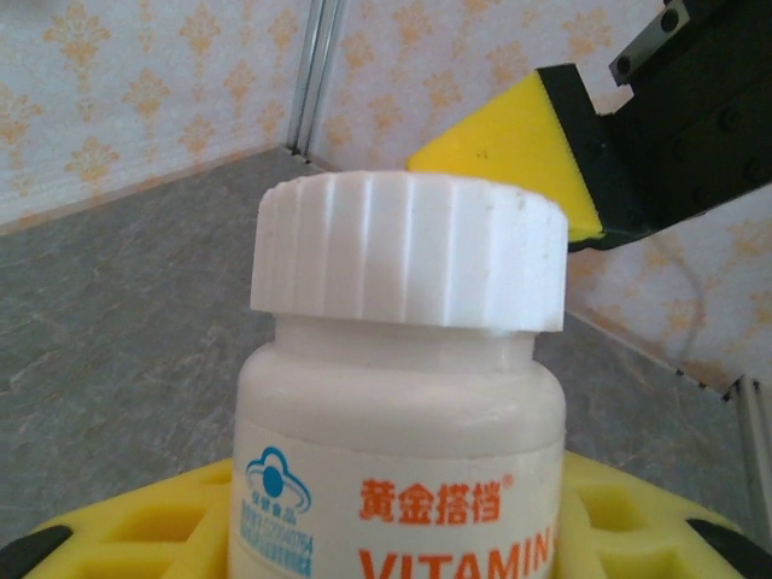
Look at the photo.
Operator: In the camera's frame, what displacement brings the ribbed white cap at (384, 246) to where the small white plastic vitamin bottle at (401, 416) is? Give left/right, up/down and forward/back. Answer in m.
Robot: right 0.00 m, down 0.02 m, back 0.00 m
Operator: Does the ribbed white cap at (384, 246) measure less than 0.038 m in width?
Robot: yep
